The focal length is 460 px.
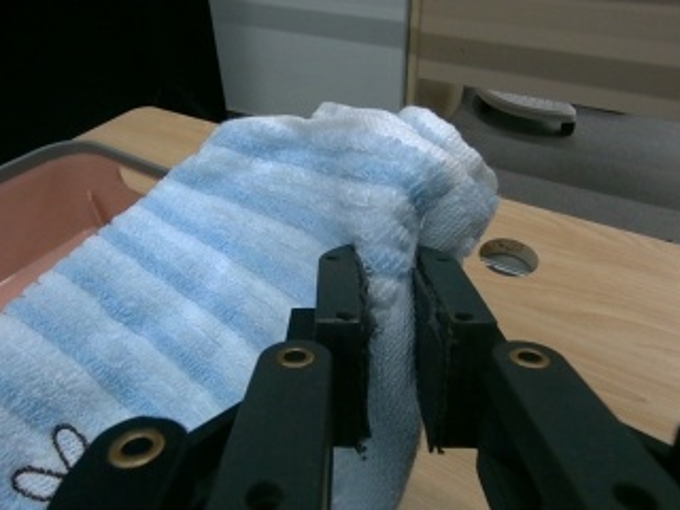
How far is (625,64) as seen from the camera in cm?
113.0

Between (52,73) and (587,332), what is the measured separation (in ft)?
4.799

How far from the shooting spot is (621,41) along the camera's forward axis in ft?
3.638

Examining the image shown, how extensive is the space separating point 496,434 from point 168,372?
0.269 feet

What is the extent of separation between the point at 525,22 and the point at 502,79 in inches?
6.20

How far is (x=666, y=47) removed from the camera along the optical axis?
3.523 feet

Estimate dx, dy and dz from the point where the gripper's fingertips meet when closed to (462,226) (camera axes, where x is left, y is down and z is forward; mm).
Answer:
(-26, -15, 22)

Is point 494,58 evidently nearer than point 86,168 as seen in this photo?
No

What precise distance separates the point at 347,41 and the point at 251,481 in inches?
59.55

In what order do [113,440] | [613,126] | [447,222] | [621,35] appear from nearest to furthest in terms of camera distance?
[113,440] → [447,222] → [621,35] → [613,126]

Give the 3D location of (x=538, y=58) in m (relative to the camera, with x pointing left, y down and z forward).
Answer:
(-0.529, -0.523, 1.218)

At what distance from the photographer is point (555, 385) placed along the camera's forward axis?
2.47 inches

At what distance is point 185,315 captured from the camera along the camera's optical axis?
0.436 ft

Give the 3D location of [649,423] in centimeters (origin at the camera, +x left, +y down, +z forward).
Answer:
(-18.9, 10.3, 27.9)

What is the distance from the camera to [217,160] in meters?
0.176

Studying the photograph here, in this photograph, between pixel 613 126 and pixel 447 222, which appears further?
pixel 613 126

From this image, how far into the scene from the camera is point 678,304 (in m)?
0.349

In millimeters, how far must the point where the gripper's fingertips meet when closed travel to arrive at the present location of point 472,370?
40

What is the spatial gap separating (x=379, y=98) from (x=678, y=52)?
0.783m

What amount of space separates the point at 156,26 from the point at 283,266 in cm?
145.4

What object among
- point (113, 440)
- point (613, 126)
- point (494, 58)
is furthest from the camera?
point (613, 126)

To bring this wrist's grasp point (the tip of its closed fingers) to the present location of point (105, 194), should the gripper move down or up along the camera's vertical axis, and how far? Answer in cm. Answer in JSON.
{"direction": "up", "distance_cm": 6.1}

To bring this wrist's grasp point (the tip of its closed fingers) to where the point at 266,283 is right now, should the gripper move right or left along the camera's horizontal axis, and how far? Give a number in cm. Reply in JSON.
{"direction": "left", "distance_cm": 3.2}

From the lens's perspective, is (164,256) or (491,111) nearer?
(164,256)

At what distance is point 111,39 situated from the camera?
4.406ft

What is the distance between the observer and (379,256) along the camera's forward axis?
106mm

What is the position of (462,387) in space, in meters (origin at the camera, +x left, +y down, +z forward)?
(-0.020, 0.022, 0.077)
